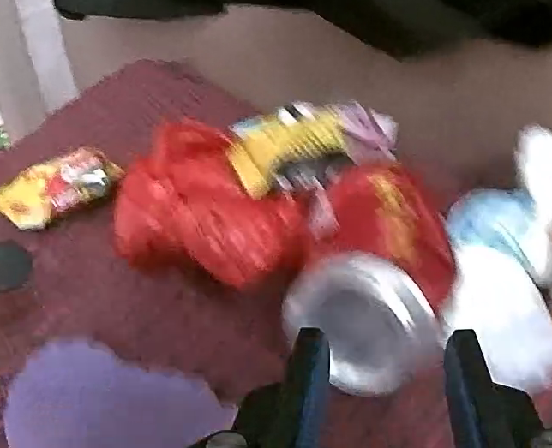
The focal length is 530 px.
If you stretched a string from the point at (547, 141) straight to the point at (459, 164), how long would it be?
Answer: 8.8 cm
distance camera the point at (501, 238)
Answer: 22.8 cm
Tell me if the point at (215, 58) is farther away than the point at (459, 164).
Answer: Yes
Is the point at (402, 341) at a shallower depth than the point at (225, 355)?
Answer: Yes
